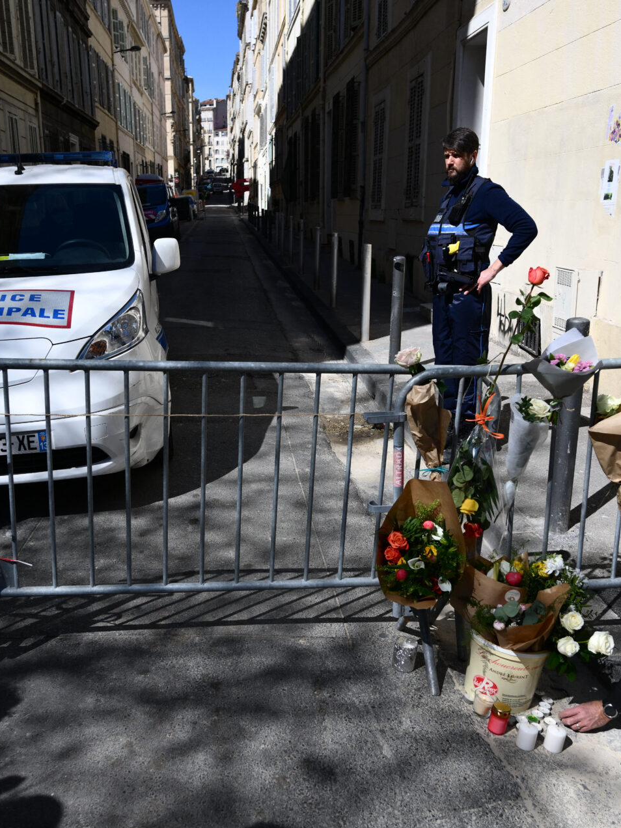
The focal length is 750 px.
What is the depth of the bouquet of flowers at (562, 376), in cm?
257.2
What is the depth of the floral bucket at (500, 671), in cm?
260.4
